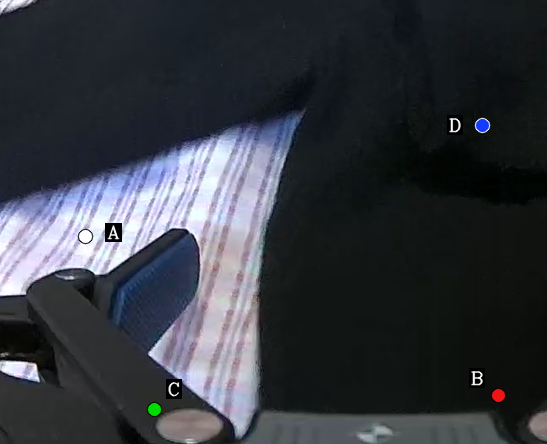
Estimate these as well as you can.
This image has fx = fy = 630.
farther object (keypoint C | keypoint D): keypoint D
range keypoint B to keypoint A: 131 mm
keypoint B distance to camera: 145 mm
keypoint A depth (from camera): 196 mm
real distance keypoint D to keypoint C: 172 mm
